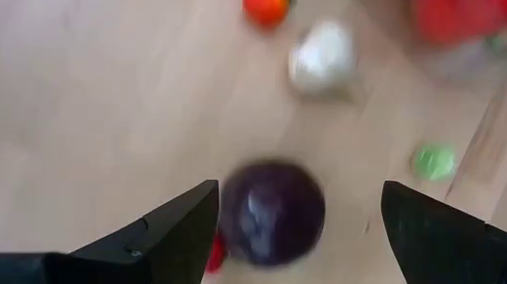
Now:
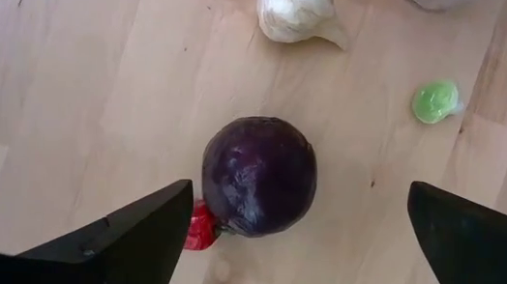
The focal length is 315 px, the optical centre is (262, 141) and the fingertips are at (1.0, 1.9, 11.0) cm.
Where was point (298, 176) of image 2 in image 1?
[310, 219]
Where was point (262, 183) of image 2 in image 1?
[276, 220]
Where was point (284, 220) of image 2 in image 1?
[291, 255]
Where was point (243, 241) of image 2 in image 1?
[246, 273]
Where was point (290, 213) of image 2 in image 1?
[297, 249]
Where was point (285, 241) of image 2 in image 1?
[286, 277]
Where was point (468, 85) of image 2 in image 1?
[461, 149]
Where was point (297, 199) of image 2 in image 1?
[306, 240]
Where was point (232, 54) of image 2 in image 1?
[259, 93]
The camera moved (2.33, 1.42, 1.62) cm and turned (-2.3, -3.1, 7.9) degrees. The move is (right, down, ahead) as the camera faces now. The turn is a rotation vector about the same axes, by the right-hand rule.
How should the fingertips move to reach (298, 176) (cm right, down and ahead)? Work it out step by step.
In image 1: (310, 219)
Lens distortion: small
Without the rotation = (310, 219) rotated by (2.3, 3.1, -7.9) degrees = (337, 198)
Shift in x = 337 − 298 = 39 px
Pixels from centre = 337 − 262 = 75 px
Depth = (focal length × move right − pixels from centre × move ahead) ÷ shift = (315 × 2.33 − 75 × 1.62) ÷ 39 = (733.95 − 121.5) ÷ 39 = 612.45 ÷ 39 = 15.7 cm
Right of the camera = (x − centre x) × depth ÷ focal length = (298 − 262) × 15.7 ÷ 315 = 1.8 cm
Down from the camera = (y − centre y) × depth ÷ focal length = (176 − 141) × 15.7 ÷ 315 = 1.7 cm
From the fingertips = (right, down, depth) − fingertips = (1.8, 1.7, 15.7) − (1.0, 1.9, 11.0) = (0.8, -0.2, 4.7) cm
Is that point where the fingertips would close? no
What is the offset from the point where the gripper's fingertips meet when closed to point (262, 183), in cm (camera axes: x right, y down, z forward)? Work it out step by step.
In image 1: (276, 220)
Lens distortion: small
Without the rotation = (276, 220) rotated by (2.3, 3.1, -7.9) degrees = (303, 203)
Shift in x = 303 − 262 = 41 px
Pixels from centre = 303 − 262 = 41 px
Depth = (focal length × move right − pixels from centre × move ahead) ÷ shift = (315 × 2.33 − 41 × 1.62) ÷ 41 = (733.95 − 66.42) ÷ 41 = 667.53 ÷ 41 = 16.3 cm
Right of the camera = (x − centre x) × depth ÷ focal length = (262 − 262) × 16.3 ÷ 315 = 0.0 cm
Down from the camera = (y − centre y) × depth ÷ focal length = (183 − 141) × 16.3 ÷ 315 = 2.2 cm
From the fingertips = (right, down, depth) − fingertips = (0.0, 2.2, 16.3) − (1.0, 1.9, 11.0) = (-1.0, 0.3, 5.3) cm
Is that point where the fingertips would close? no
